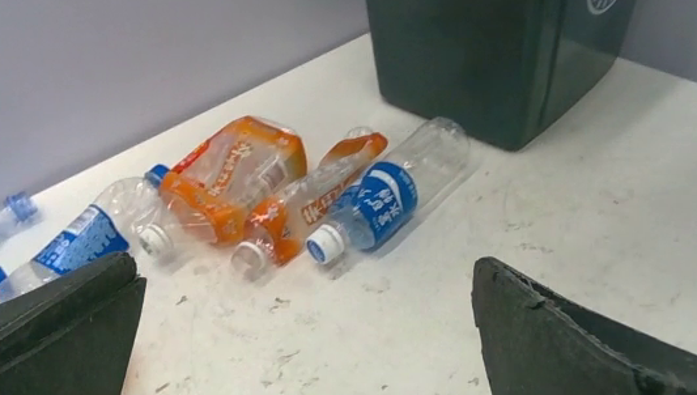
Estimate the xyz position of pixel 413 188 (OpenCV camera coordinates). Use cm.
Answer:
(6.3, -0.8, 55.5)

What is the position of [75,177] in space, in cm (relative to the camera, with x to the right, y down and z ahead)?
(-34.2, -2.5, 69.1)

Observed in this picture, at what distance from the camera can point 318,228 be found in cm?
52.2

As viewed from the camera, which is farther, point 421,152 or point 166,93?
point 166,93

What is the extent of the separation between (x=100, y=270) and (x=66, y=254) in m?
0.440

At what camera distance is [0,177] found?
0.643m

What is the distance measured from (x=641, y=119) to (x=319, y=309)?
1.466 ft

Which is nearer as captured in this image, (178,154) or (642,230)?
(642,230)

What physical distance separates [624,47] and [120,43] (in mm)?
688

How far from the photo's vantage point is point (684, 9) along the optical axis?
744mm

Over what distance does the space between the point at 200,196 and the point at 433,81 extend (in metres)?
0.296

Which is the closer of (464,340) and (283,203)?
(464,340)

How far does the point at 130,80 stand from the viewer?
691 mm

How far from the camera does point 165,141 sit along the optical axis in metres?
0.730

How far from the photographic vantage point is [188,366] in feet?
1.560

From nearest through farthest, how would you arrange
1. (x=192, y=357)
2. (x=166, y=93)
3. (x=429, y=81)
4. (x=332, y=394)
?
(x=332, y=394) < (x=192, y=357) < (x=429, y=81) < (x=166, y=93)

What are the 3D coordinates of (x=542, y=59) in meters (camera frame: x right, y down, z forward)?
(0.189, -0.135, 0.564)

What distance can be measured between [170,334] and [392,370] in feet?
0.664

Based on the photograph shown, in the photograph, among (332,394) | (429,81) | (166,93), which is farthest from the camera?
(166,93)

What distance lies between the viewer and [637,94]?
0.712m

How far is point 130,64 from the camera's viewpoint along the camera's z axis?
2.236ft

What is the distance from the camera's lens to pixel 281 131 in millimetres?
611

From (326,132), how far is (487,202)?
8.94 inches
